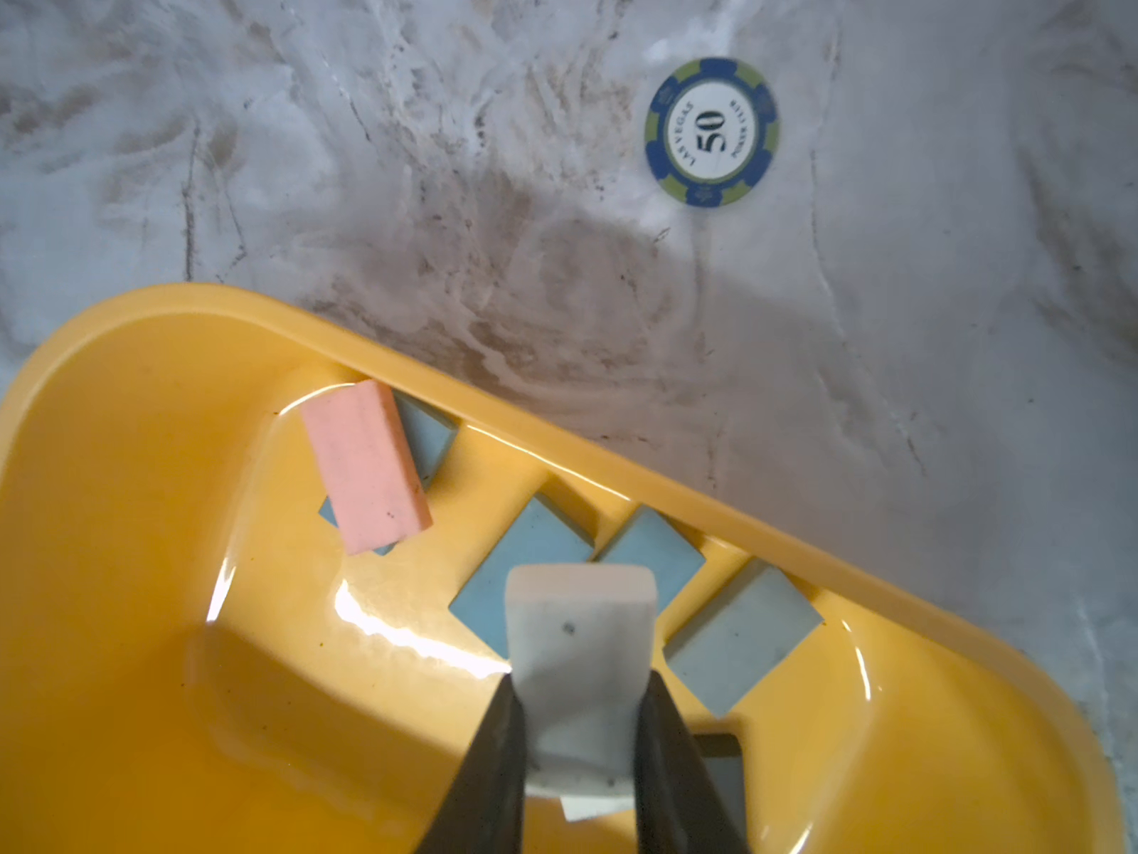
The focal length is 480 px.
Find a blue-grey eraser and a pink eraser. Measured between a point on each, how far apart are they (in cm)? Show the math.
Blue-grey eraser: pixel (759, 618), depth ≈ 14.5 cm
Pink eraser: pixel (357, 437), depth ≈ 13.7 cm
Difference in the image plane ≈ 12.8 cm
Depth difference = 14.5 - 13.7 = 0.8 cm
Total distance = sqrt(difference in the image plane^2 + depth difference^2) = sqrt(12.8^2 + 0.8^2) = 12.8 cm
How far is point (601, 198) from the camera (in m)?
0.151
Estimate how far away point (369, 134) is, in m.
0.153
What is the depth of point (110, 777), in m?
0.140
